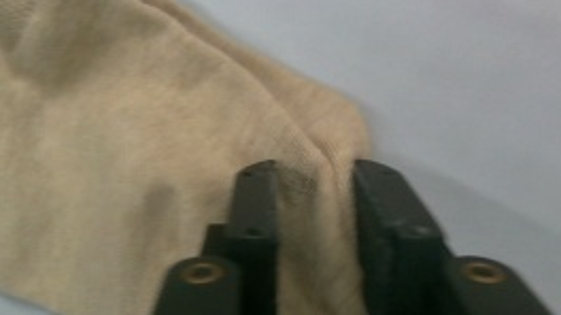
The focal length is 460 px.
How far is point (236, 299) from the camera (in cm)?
6.5
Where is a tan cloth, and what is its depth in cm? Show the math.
Location: (58, 158)
Opposite edges: (61, 314), (200, 22)
Span in the image = √((200 − 61)² + (314 − 22)²) = 323 px
Physical span ≈ 8.4 cm
Distance from the camera = focal length × physical span / span in the image = 460 × 8.4 / 323 = 12.0 cm
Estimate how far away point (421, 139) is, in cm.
11.8
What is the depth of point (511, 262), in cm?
10.5
